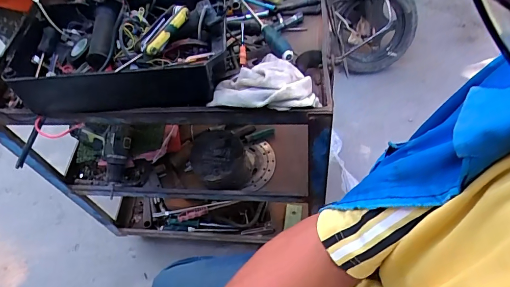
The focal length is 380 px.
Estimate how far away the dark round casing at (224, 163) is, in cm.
84.6
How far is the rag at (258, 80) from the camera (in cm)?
61.7
